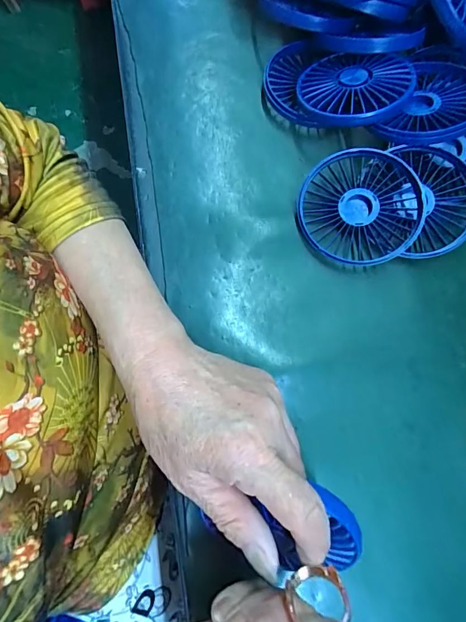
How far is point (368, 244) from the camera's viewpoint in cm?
31.1

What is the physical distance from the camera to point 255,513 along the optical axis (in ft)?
0.677

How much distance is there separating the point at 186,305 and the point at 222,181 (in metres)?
0.108

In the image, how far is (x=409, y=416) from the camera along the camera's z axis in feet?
0.972

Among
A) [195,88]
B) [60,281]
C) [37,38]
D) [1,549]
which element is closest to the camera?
[1,549]

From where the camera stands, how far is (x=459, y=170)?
11.92 inches

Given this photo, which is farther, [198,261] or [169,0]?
[169,0]

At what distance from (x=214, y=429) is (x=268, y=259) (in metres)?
0.151

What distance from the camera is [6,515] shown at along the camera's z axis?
0.192 m

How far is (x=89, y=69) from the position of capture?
3.352 ft

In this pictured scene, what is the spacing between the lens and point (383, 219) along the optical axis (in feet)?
0.994

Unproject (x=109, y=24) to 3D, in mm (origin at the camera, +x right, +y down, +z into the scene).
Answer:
(-355, -830, 994)

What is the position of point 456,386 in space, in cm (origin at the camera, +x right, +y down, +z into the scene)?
(15.6, 5.0, 30.1)

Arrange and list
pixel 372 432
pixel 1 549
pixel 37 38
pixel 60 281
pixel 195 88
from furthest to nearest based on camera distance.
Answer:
pixel 37 38, pixel 195 88, pixel 372 432, pixel 60 281, pixel 1 549

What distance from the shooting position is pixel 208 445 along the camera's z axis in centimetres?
19.5

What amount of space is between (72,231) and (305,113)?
21.1 cm

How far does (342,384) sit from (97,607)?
1.096ft

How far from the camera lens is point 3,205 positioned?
226 millimetres

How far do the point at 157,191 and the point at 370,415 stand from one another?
23.1 centimetres

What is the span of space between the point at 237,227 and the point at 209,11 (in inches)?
8.98

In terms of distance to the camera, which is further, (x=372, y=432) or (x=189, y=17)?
(x=189, y=17)

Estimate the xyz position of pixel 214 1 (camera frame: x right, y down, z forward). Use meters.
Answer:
(-0.017, -0.305, 0.343)

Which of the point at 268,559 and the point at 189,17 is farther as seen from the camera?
the point at 189,17
